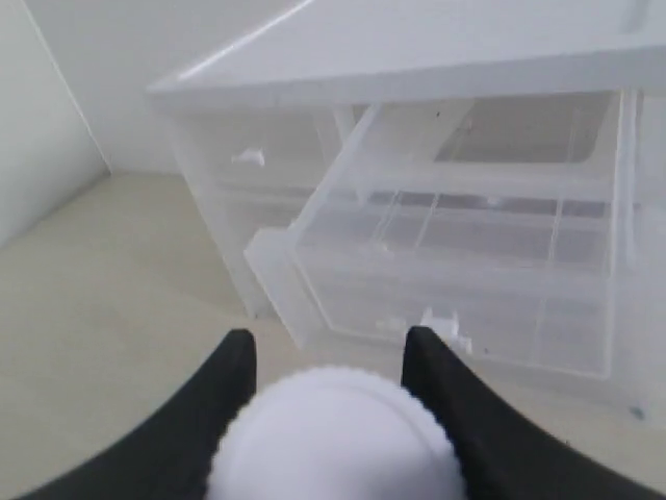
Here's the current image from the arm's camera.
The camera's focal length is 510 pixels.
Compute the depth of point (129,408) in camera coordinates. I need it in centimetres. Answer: ~48.1 centimetres
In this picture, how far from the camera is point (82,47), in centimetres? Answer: ~83.2 centimetres
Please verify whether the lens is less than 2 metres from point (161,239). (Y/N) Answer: Y
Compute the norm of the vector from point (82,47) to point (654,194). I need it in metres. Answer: ~0.845 metres
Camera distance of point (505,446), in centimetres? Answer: ~6.7 centimetres
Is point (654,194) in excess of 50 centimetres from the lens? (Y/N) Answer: N
